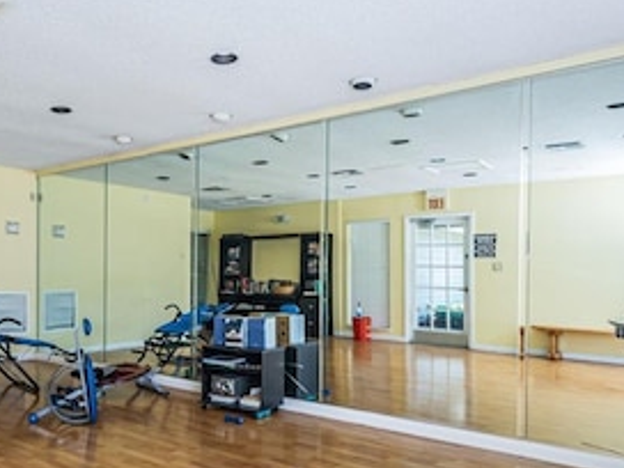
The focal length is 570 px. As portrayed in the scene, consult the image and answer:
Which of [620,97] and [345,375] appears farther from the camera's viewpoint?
[345,375]

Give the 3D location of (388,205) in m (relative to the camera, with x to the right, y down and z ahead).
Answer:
(1.05, -0.38, 9.41)

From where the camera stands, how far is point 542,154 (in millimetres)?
5132

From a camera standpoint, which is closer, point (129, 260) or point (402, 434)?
point (402, 434)

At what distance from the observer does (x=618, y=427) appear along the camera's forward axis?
4.65 meters

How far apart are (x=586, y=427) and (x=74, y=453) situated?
3.72 meters

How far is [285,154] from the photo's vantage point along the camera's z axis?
6161mm

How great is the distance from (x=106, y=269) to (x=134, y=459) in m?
4.14

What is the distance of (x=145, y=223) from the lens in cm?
713

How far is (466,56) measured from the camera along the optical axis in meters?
4.08

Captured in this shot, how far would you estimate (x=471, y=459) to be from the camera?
400cm

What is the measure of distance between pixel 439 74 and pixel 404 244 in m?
5.04

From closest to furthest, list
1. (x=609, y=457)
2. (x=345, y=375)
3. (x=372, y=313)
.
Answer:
(x=609, y=457), (x=345, y=375), (x=372, y=313)

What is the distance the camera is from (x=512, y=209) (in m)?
5.85

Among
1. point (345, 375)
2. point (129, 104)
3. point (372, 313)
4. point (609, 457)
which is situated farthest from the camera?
point (372, 313)

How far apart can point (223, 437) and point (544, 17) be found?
10.9 feet

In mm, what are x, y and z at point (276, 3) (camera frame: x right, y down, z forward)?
(-236, -1192, 3160)

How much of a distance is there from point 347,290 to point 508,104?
5.11m

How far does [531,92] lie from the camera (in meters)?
4.63

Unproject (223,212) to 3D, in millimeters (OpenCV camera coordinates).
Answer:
(-1162, -241, 7019)

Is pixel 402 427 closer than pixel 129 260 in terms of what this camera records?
Yes

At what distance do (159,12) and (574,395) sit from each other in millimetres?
4641

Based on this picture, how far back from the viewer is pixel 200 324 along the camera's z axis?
594 centimetres
